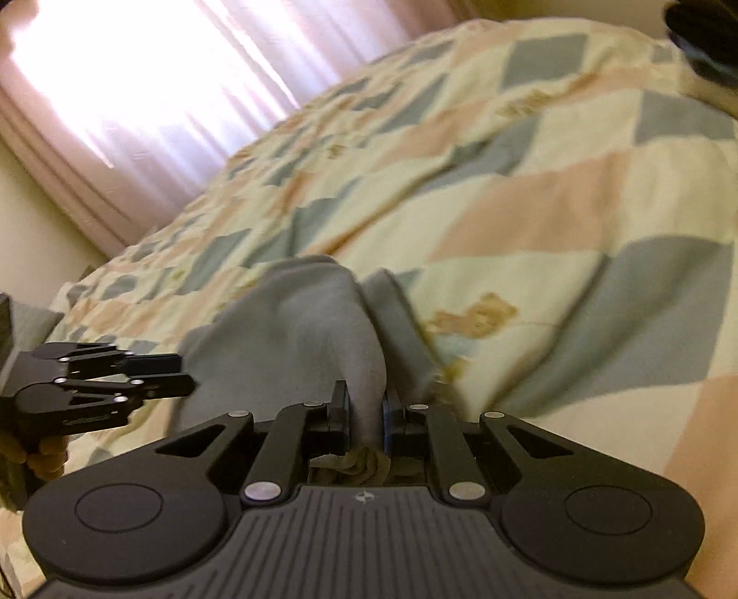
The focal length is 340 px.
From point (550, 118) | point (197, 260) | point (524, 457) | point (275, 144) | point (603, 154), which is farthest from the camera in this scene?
point (275, 144)

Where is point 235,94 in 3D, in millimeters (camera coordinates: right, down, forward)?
(-671, -1106, 1412)

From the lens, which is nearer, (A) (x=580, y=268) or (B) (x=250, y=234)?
(A) (x=580, y=268)

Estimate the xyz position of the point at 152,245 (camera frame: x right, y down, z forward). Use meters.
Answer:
(-0.791, -0.241, 1.081)

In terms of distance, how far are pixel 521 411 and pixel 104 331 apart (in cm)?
100.5

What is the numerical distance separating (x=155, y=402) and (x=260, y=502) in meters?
0.459

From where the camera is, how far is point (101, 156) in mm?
1358

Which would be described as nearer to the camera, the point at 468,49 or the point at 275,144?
the point at 468,49

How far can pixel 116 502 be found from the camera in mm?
42

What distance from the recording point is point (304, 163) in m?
0.617

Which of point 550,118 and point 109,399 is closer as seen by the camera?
point 109,399

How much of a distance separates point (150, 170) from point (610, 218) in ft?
6.685

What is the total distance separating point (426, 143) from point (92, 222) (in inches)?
82.86

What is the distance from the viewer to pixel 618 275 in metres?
0.180

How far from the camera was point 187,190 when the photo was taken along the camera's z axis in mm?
1677

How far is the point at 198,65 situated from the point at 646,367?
6.368ft

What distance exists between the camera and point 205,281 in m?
0.571

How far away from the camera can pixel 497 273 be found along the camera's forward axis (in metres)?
0.223

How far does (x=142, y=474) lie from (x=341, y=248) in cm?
35.4

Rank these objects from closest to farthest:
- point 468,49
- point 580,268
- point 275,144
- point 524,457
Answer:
point 524,457 < point 580,268 < point 468,49 < point 275,144

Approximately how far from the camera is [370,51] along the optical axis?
4.668 feet

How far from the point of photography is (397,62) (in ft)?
2.806

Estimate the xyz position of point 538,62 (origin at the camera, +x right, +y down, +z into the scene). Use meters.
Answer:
(0.265, -0.379, 0.375)
